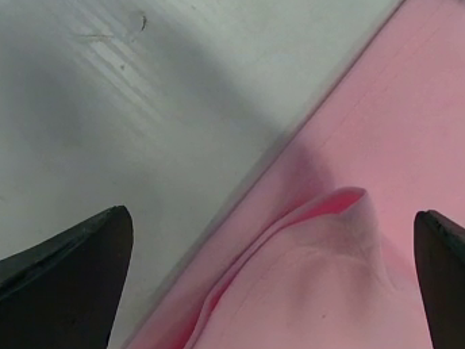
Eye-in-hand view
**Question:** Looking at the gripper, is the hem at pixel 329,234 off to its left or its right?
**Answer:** right

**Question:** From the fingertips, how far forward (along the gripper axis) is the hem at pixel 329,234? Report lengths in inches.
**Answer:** ~1.0 inches

